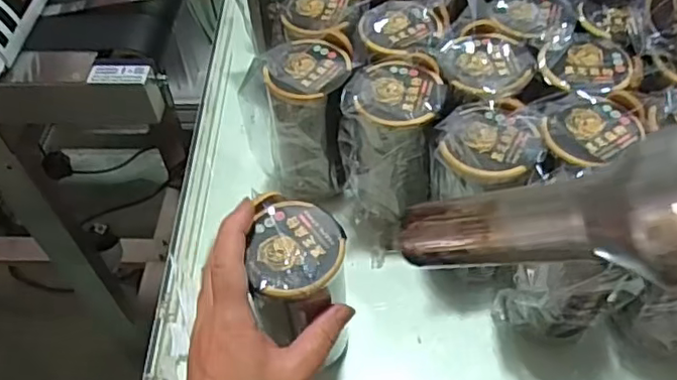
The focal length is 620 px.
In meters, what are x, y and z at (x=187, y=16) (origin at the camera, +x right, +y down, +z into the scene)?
(-0.299, -0.343, 1.208)

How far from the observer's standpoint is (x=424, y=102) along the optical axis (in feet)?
1.438

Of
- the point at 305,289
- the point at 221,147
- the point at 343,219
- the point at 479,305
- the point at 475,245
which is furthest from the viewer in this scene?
the point at 221,147

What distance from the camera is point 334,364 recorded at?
18.01 inches

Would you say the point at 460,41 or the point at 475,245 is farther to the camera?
the point at 460,41

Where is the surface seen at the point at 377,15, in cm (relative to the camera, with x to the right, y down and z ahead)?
(3.2, -14.3, 50.4)

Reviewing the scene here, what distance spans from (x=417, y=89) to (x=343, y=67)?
6.1cm

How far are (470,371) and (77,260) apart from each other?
0.549 metres

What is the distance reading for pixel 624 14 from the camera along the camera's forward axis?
0.489m

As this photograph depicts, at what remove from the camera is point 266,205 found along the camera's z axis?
0.392m

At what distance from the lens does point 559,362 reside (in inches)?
18.31

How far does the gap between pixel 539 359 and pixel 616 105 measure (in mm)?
193

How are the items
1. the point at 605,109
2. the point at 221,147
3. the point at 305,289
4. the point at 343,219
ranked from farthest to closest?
the point at 221,147, the point at 343,219, the point at 605,109, the point at 305,289

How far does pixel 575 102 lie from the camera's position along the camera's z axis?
17.10 inches

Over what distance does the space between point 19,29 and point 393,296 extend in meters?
0.416

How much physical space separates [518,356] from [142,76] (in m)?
0.385

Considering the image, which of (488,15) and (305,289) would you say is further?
(488,15)

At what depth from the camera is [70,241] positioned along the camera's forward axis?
765mm

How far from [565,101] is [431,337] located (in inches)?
7.86

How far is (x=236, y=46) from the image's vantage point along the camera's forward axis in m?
0.688

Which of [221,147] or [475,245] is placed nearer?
[475,245]

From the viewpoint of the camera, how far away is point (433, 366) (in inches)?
18.23

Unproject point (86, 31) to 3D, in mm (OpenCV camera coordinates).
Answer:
(-253, -159, 610)
